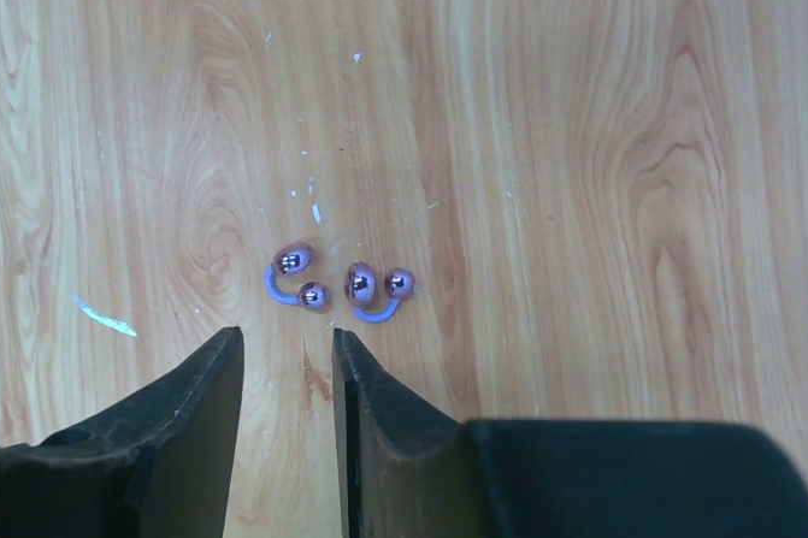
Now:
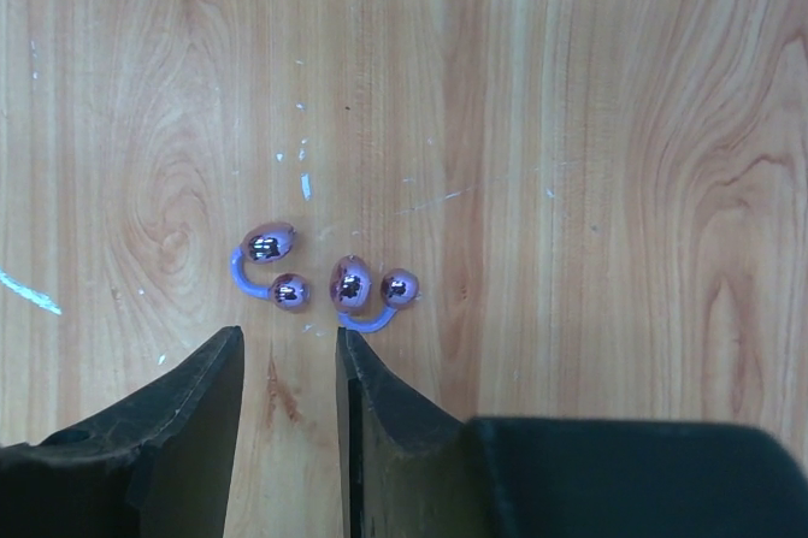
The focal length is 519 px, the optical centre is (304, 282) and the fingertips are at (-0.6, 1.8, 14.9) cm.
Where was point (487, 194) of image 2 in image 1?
[459, 201]
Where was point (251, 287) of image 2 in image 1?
[282, 296]
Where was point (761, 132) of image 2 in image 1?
[671, 126]
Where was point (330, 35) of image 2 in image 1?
[321, 97]
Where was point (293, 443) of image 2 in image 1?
[330, 420]
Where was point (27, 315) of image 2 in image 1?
[110, 340]
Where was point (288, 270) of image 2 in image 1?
[310, 279]
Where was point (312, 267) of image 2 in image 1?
[329, 275]
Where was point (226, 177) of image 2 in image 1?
[254, 213]
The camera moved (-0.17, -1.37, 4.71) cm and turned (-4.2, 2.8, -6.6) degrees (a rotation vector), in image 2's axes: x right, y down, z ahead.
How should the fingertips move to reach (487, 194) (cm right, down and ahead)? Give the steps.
Match in image 1: (459, 201)
Lens distortion: small
Corrected for the turn = (459, 201) rotated by (4.2, -2.8, 6.6) degrees = (444, 180)
Parallax in x = 444 − 487 = -43 px
Pixels from centre = 444 − 304 = 140 px
Depth = (focal length × move right − pixels from centre × move ahead) / parallax = (519 × (-0.17) − 140 × 4.71) / (-43) = (-88.23 − 659.4) / (-43) = -747.63 / (-43) = 17.4 cm
Right of the camera = (x − centre x) × depth / focal length = (487 − 304) × 17.4 / 519 = 6.1 cm
Down from the camera = (y − centre y) × depth / focal length = (194 − 282) × 17.4 / 519 = -3.0 cm
Offset = (right, down, depth) − fingertips = (6.1, -3.0, 17.4) − (-0.6, 1.8, 14.9) = (6.7, -4.8, 2.5) cm
Between the fingers? no
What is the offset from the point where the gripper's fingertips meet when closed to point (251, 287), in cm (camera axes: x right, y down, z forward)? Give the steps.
Match in image 1: (282, 296)
Lens distortion: small
Corrected for the turn = (282, 296) rotated by (4.2, -2.8, 6.6) degrees = (257, 254)
Parallax in y = 254 − 287 = -33 px
Pixels from centre = 254 − 282 = -28 px
Depth = (focal length × move down − pixels from centre × move ahead) / parallax = (519 × (-1.37) − (-28) × 4.71) / (-33) = (-711.03 − (-131.88)) / (-33) = -579.15 / (-33) = 17.6 cm
Right of the camera = (x − centre x) × depth / focal length = (251 − 304) × 17.6 / 519 = -1.8 cm
Down from the camera = (y − centre y) × depth / focal length = (287 − 282) × 17.6 / 519 = 0.2 cm
Offset = (right, down, depth) − fingertips = (-1.8, 0.2, 17.6) − (-0.6, 1.8, 14.9) = (-1.2, -1.6, 2.7) cm
Between the fingers? no
